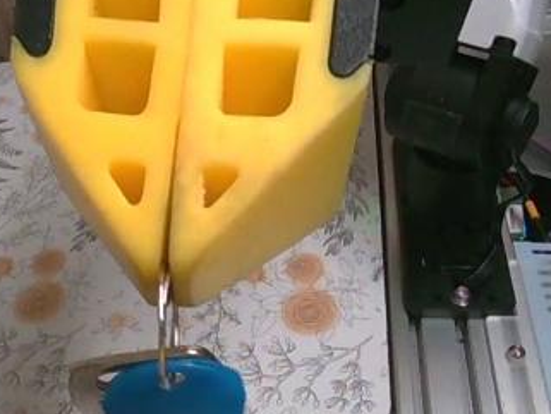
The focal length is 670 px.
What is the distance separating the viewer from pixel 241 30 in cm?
9.3

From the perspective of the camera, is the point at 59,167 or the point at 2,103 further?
the point at 2,103

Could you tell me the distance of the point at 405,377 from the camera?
430 mm

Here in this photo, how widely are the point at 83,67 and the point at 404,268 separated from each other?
1.367ft

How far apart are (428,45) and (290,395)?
31.0 centimetres

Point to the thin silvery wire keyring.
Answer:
(163, 332)

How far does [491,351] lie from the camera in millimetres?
441

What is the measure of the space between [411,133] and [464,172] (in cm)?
4.8

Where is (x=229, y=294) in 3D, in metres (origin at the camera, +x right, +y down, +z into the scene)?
(-0.034, 0.064, 0.485)

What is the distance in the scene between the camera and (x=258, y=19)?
3.94 inches

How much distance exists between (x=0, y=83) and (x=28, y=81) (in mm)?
692

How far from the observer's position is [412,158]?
0.482 m

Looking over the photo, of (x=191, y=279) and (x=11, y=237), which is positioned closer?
(x=191, y=279)

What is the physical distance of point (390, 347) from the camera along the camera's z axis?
1.479ft

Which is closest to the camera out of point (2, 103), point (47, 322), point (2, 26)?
point (47, 322)

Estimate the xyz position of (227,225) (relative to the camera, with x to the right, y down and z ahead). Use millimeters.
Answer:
(-6, 3, 88)

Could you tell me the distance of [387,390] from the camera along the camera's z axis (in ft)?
1.386

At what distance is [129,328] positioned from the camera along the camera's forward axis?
0.466 metres
